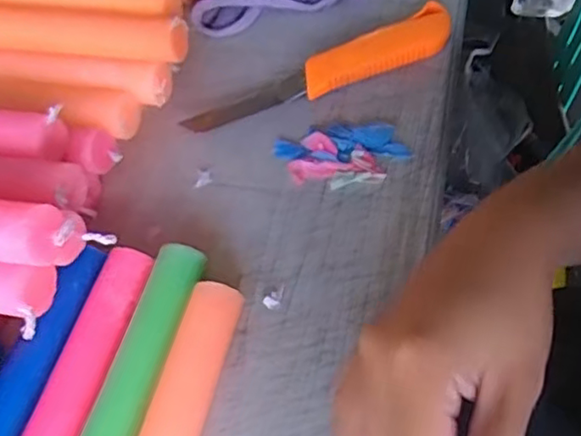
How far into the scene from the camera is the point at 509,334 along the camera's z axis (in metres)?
0.218

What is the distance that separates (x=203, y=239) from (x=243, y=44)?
17.3cm

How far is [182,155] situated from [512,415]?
288 millimetres

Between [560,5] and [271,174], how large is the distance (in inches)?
19.13

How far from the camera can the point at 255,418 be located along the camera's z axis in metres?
0.334

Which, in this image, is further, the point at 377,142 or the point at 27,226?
the point at 377,142

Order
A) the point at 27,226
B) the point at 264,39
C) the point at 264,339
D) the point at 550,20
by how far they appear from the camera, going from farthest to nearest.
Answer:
the point at 550,20
the point at 264,39
the point at 264,339
the point at 27,226

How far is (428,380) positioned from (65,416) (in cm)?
20.8

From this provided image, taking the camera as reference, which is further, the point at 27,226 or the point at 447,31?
the point at 447,31

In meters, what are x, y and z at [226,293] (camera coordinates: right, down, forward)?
(-0.033, 0.041, 0.347)

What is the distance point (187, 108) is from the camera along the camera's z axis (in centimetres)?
45.6

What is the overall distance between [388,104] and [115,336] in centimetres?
23.1

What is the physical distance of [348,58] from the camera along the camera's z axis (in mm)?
432

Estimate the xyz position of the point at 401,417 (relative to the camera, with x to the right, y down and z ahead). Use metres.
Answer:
(0.039, 0.069, 0.212)

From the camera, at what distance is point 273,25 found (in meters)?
0.492

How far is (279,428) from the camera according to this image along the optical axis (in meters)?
0.328

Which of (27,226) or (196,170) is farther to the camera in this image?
(196,170)

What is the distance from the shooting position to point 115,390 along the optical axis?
0.338m

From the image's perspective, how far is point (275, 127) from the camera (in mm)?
433

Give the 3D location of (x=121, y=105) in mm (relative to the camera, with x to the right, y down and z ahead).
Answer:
(-104, -71, 409)

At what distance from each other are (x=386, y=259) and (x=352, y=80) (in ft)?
0.464

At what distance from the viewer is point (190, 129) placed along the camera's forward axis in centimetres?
43.4

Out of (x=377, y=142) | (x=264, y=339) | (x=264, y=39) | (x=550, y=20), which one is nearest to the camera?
(x=264, y=339)
